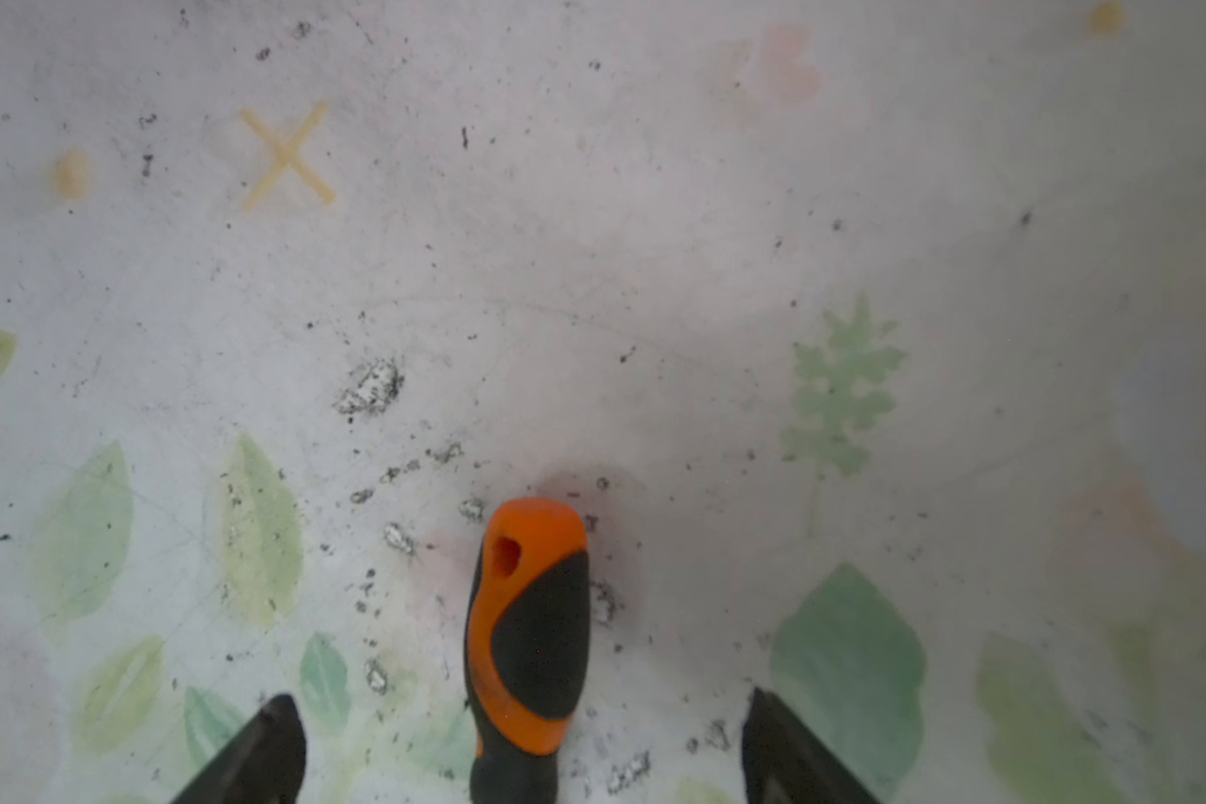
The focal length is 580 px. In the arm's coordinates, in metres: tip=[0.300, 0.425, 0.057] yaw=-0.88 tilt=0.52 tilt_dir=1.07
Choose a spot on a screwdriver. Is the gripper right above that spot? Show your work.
Screwdriver: at (530, 634)
Going straight down, the gripper lands at: (541, 648)
Error right in the picture ≈ -0.003 m
Error up in the picture ≈ 0.003 m
Picture right, in the arm's axes = (cos(yaw), sin(yaw)) = (cos(-0.88), sin(-0.88)) = (0.637, -0.771)
Picture up, in the arm's axes = (-sin(yaw), cos(yaw)) = (0.771, 0.637)
Move = error right × picture right + error up × picture up = -0.003 × (0.637, -0.771) + 0.003 × (0.771, 0.637) = (0.000, 0.004) m
Goal = tip + move = (0.300, 0.425) + (0.000, 0.004) = (0.300, 0.429) m
Length of the move = √(0.000² + 0.004²) = 0.004 m
Lined up (within 0.02 m)? 0.004 < 0.02, so yes
